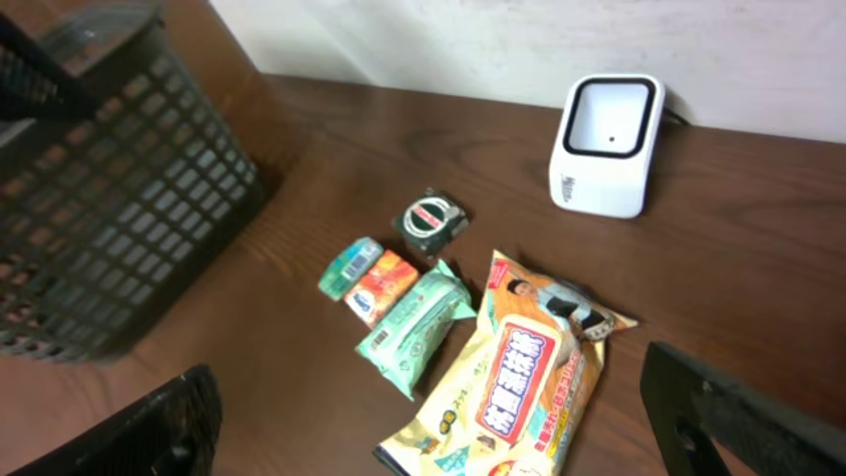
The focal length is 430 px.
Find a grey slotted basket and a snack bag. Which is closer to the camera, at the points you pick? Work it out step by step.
Grey slotted basket: at (130, 189), depth ~ 48.7 cm
Snack bag: at (492, 427), depth ~ 32.2 cm
Compare the depths: 32.2 < 48.7
Closer to the camera: snack bag
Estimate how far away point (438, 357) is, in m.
0.41
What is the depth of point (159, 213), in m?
0.52
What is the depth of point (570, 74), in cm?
50.3
